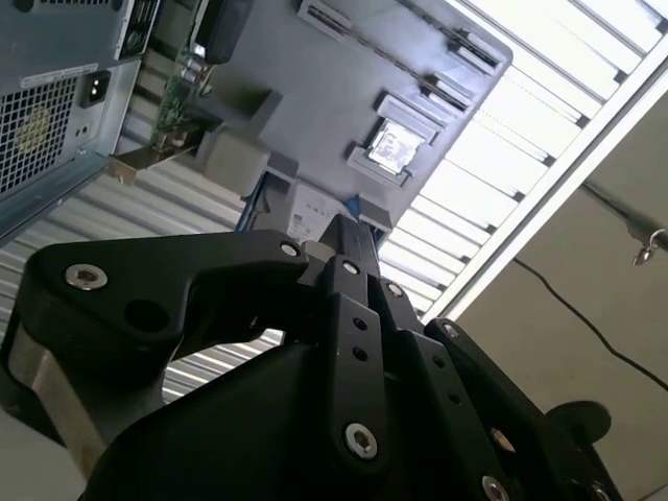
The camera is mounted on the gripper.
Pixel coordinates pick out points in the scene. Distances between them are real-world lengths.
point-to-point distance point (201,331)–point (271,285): 2.0 centimetres
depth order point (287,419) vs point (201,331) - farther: point (201,331)
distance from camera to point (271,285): 10.5 centimetres
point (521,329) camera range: 153.1 centimetres
